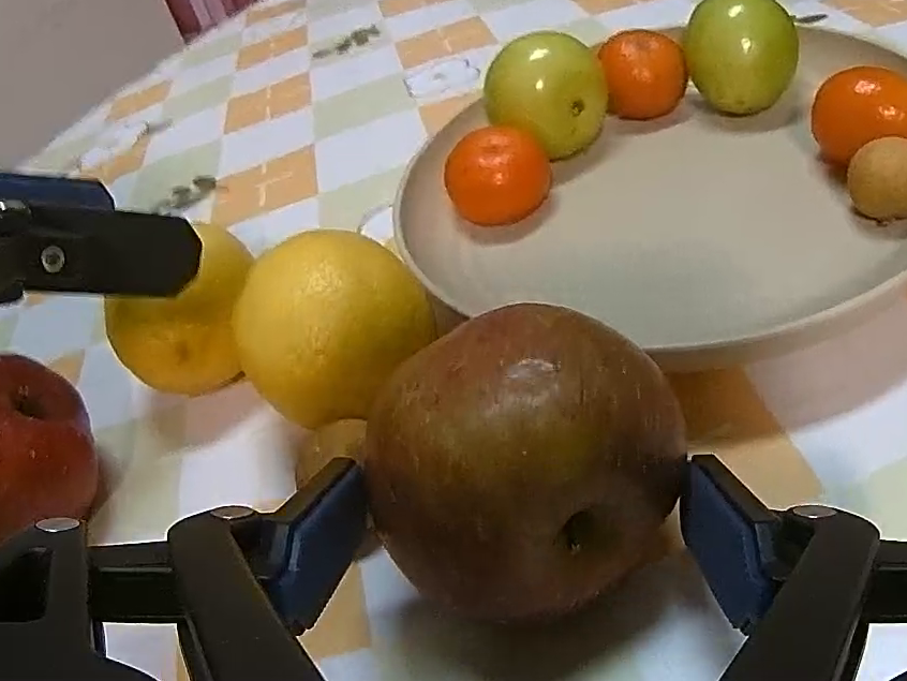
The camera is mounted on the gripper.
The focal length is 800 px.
Can I get the width of the brown russet fruit at column 530, row 461?
around 5.6 cm
In three-dimensional space, how far apart are the brown russet fruit at column 530, row 461 and the red apple at column 4, row 450?
around 16.5 cm
Checking: how far is the brown russet fruit at column 530, row 461 from my camera right now?
around 11.9 cm
quick check: the red apple or the small tan ball-shaped fruit at column 891, row 179 closer to cam?
the red apple
